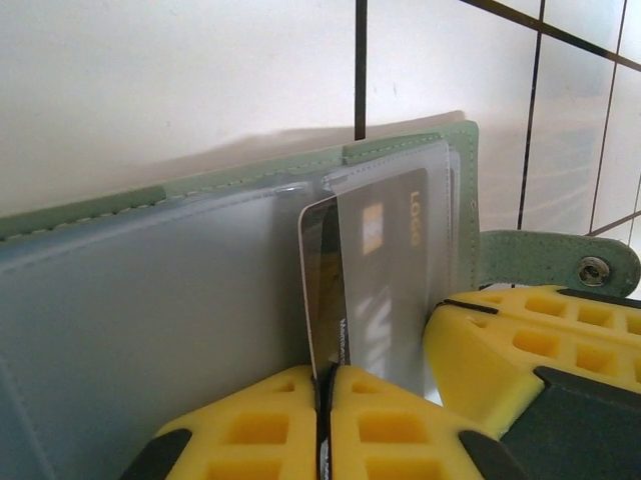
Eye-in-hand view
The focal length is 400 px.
- shallower of the card holder at (x=130, y=300) and the spot at pixel (x=574, y=358): The card holder at (x=130, y=300)
- farther object (the dark credit card at (x=322, y=290) | the spot at pixel (x=554, y=312)): The spot at pixel (x=554, y=312)
- depth difference (the spot at pixel (x=448, y=87) farther than the spot at pixel (x=111, y=379)): 2.1 inches
- the spot at pixel (x=622, y=232) to the dark credit card at (x=322, y=290) dist: 11.9 inches
- nearest to cam (the spot at pixel (x=511, y=138)|the spot at pixel (x=343, y=89)): The spot at pixel (x=343, y=89)
- line length the spot at pixel (x=554, y=312) to the card holder at (x=130, y=300): 4.5 inches
